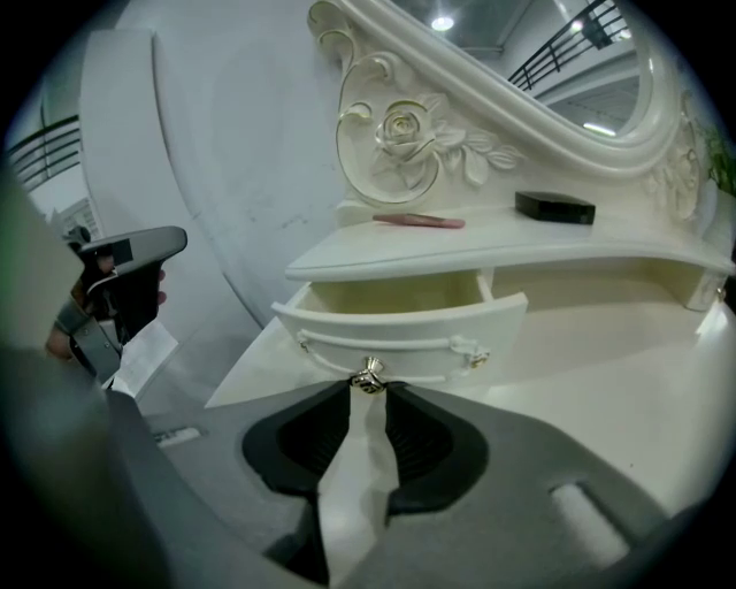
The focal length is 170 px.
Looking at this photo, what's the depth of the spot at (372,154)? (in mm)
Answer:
178 mm
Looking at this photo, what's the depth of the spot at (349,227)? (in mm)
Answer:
235 mm
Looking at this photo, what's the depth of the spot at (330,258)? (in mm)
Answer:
138 mm
